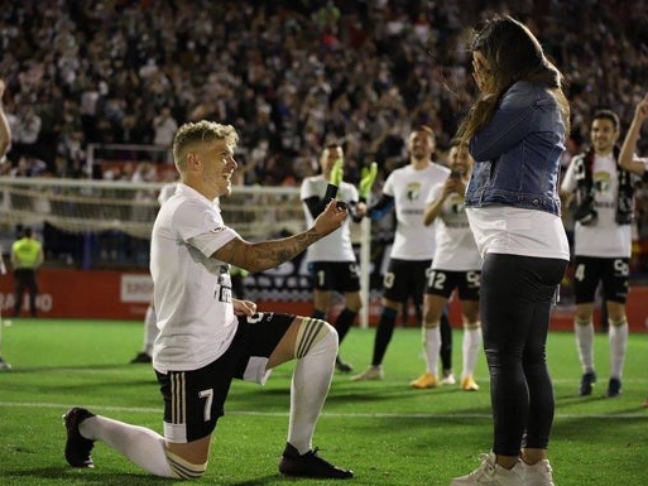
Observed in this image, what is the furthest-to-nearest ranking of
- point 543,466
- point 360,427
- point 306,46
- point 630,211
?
point 306,46 > point 630,211 > point 360,427 > point 543,466

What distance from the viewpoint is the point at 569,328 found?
22.6 metres

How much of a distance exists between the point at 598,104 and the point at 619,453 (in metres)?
21.8

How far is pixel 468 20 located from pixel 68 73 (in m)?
11.0

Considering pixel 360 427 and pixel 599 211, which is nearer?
pixel 360 427

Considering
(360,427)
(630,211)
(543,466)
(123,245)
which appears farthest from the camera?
(123,245)

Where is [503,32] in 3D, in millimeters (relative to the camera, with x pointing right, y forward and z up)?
(839, 5338, 987)

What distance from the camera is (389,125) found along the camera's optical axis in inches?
1032

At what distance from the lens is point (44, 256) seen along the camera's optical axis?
22.7m

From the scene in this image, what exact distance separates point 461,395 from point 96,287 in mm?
13135

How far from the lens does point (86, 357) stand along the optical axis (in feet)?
45.7

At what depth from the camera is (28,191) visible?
70.0ft

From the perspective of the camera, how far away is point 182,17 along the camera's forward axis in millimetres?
27771

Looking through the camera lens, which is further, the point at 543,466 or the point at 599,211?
the point at 599,211

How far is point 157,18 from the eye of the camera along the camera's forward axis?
90.1ft

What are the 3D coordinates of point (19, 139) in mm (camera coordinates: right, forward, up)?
(-6266, 23495, 2132)

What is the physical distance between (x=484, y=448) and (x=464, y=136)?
2.83 meters

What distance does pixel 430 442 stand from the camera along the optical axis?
7.64m

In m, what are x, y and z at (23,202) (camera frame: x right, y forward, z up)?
(-5.65, 21.45, 0.76)

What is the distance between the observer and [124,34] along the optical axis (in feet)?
87.6

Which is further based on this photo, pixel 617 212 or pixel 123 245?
pixel 123 245

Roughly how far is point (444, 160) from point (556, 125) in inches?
699

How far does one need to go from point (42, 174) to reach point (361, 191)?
12094 mm
